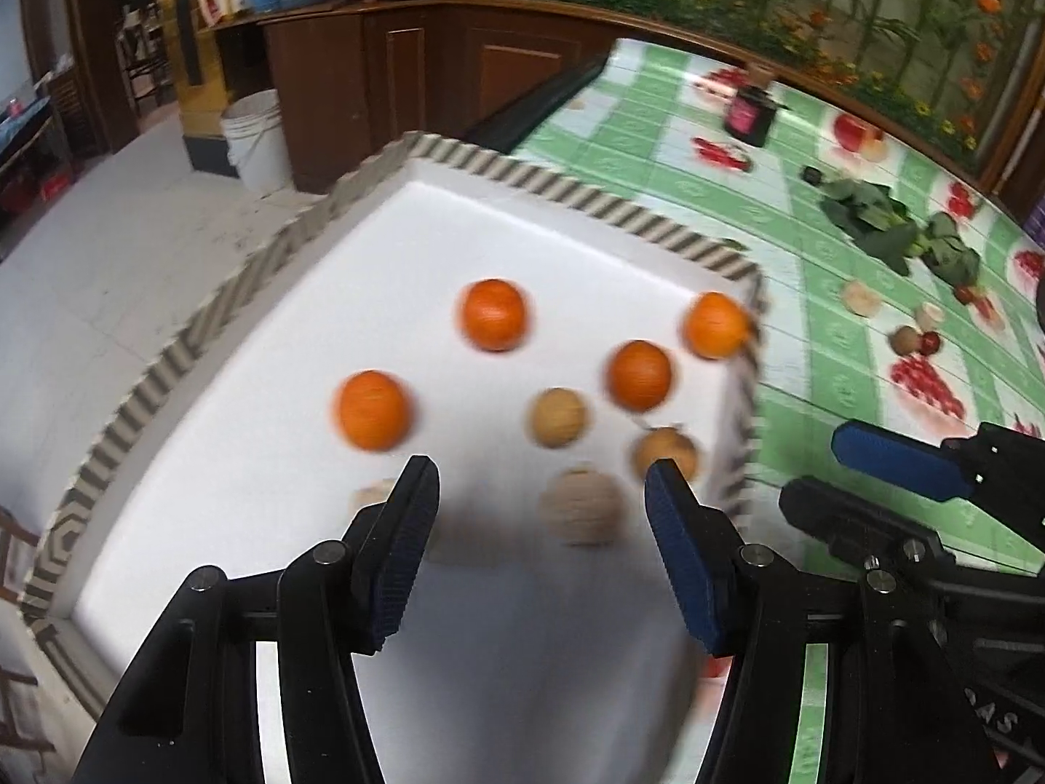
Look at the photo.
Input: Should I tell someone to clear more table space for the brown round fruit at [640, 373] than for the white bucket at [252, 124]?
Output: no
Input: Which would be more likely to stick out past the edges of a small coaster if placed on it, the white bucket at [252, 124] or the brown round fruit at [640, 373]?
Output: the white bucket
